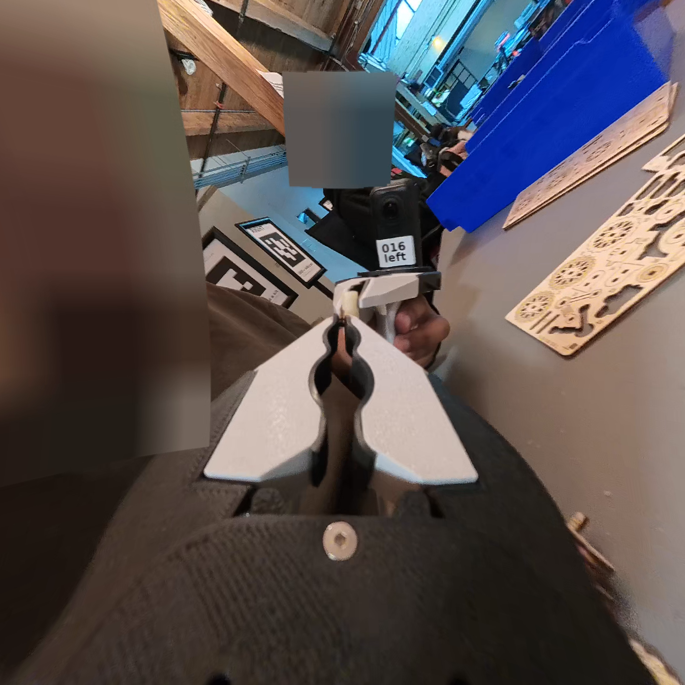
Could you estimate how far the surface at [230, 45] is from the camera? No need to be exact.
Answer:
160 centimeters
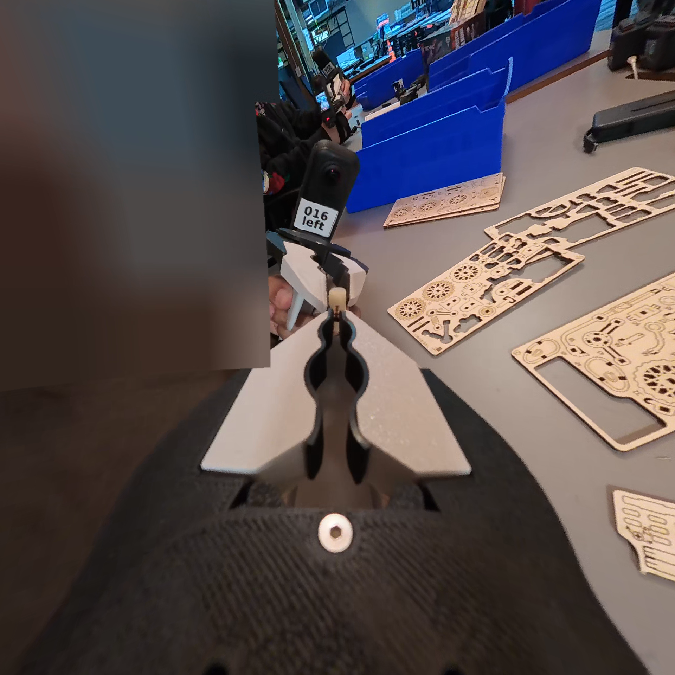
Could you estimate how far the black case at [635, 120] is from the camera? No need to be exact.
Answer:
35 centimeters
